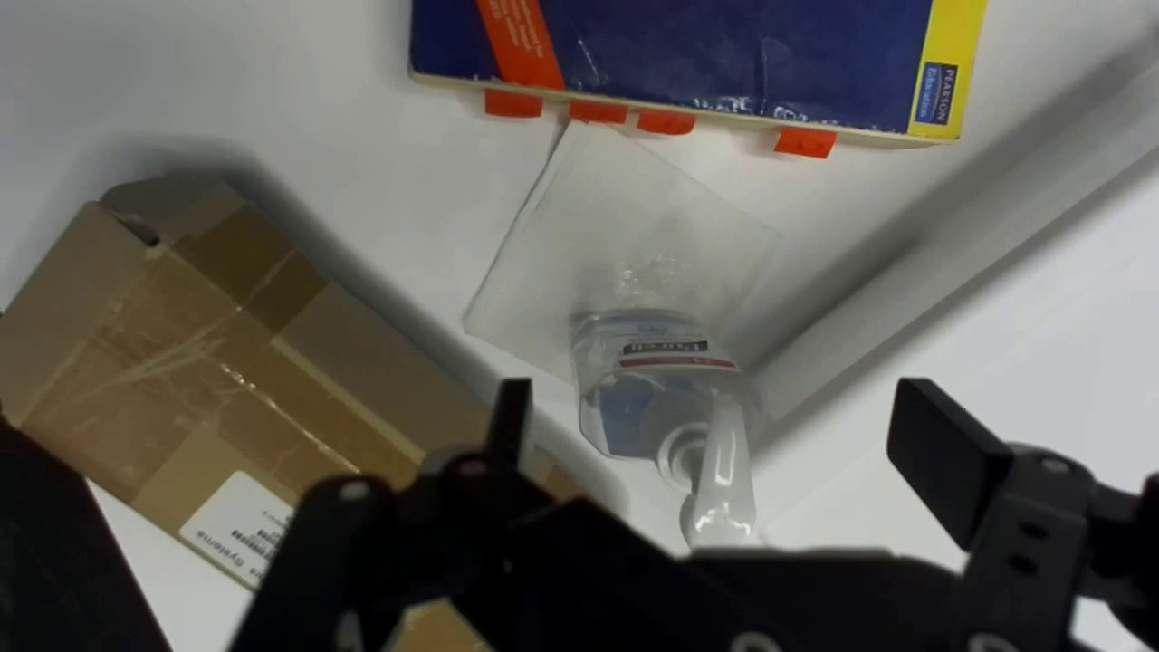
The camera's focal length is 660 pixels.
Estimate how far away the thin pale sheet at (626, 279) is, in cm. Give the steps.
Real span: about 12.2 cm
Edge pixels: (517, 217), (718, 332)
Span in the image = sqrt((718 - 517)^2 + (332 - 217)^2) = 232 px
Depth = focal length * real span / span in the image = 660 * 12.2 / 232 = 34.7 cm
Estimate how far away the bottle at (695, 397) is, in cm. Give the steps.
Real span: about 5.3 cm
Edge pixels: (633, 458), (733, 361)
Span in the image = sqrt((733 - 633)^2 + (458 - 361)^2) = 139 px
Depth = focal length * real span / span in the image = 660 * 5.3 / 139 = 25.2 cm
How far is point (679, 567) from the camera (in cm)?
8.5
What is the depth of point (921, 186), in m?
0.342
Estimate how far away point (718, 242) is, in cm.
34.2
